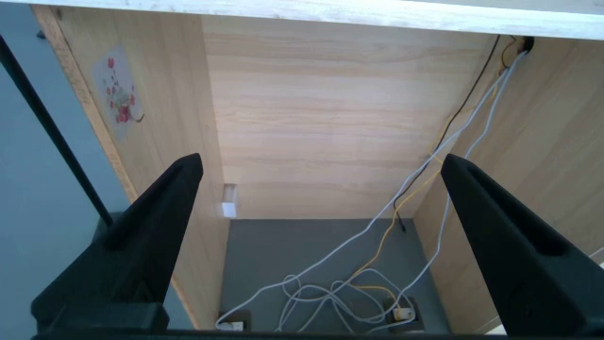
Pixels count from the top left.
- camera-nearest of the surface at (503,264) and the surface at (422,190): surface at (503,264)
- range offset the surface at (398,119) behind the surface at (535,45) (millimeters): 176
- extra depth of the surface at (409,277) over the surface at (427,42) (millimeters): 333
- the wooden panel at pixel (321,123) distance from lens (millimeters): 838
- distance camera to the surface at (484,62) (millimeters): 748
